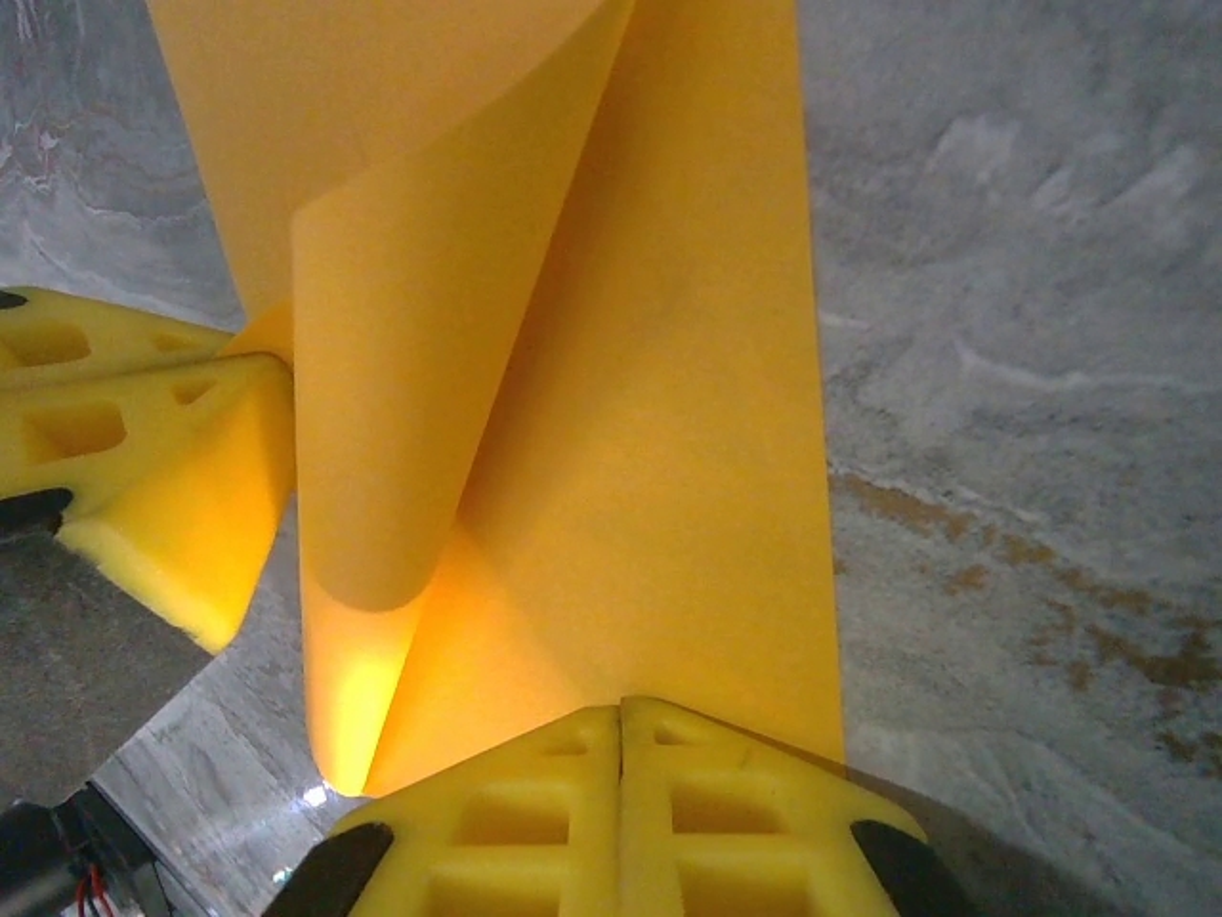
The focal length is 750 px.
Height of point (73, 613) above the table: 4.2 centimetres
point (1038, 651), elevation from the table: 0.0 centimetres
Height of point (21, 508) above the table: 4.4 centimetres
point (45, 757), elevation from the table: 4.8 centimetres
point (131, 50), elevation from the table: 0.0 centimetres
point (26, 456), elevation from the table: 4.0 centimetres
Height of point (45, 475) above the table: 4.0 centimetres
